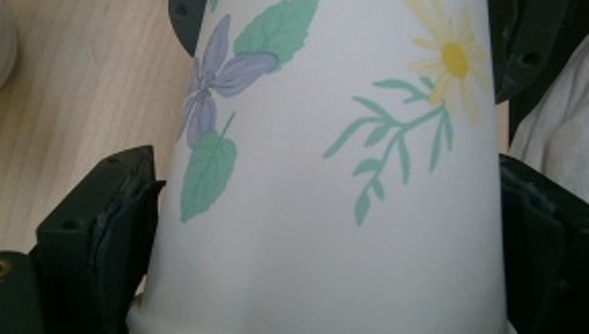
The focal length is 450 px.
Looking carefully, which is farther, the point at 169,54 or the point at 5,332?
the point at 169,54

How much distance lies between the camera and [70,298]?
0.065 metres

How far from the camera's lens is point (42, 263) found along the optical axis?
0.209 feet

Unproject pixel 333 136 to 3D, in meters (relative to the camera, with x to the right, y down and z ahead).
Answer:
(0.005, -0.004, 0.055)

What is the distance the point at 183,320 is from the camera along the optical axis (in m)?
0.061

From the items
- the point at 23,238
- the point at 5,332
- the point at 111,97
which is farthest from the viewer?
the point at 111,97

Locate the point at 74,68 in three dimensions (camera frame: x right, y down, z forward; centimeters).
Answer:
(-10.1, -4.5, 19.6)

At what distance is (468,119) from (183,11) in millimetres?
67

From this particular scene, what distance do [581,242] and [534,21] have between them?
0.163 feet

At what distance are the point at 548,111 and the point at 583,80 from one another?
0.074 feet

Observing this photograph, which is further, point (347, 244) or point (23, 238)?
point (23, 238)

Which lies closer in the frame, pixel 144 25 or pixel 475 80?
pixel 475 80

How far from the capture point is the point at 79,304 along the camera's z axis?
0.214 ft

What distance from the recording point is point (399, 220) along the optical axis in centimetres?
5.6

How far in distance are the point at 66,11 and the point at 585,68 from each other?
0.257 metres

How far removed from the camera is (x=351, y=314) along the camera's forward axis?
0.055 metres

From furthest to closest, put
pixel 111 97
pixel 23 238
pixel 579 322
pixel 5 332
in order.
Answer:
pixel 111 97, pixel 23 238, pixel 579 322, pixel 5 332

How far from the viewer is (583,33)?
0.822 ft

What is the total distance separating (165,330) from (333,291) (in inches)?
1.03

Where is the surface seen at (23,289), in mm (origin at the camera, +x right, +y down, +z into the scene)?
(-37, 17, 57)

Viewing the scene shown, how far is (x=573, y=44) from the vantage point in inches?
9.86

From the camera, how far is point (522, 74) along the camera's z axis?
3.88 inches
